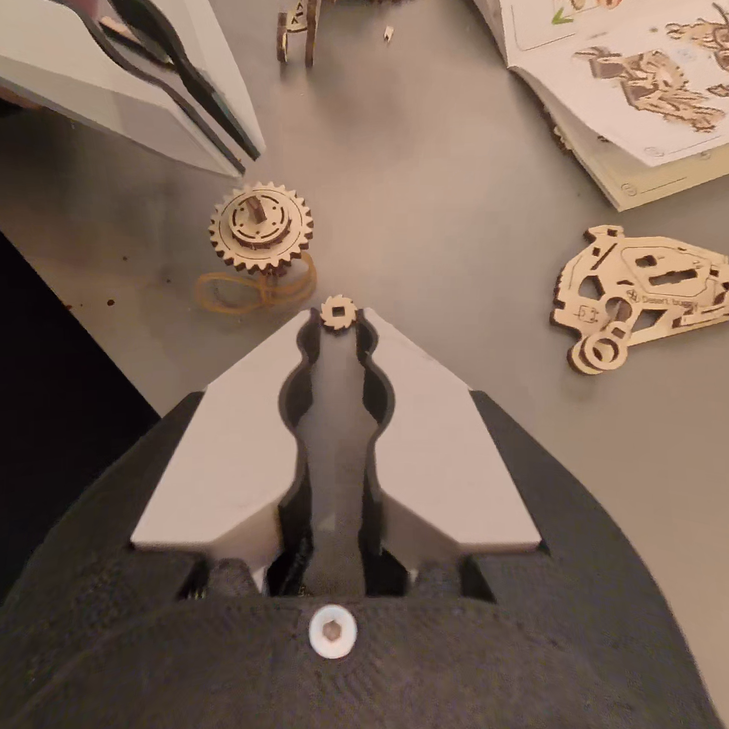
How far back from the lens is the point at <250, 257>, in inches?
5.0 in or so.

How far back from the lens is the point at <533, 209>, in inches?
6.7 in or so.

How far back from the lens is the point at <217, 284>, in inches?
6.1 in or so.

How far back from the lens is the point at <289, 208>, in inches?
5.1 in or so.

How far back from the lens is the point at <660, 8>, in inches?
7.8 in or so.

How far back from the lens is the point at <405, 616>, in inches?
2.1 in or so.

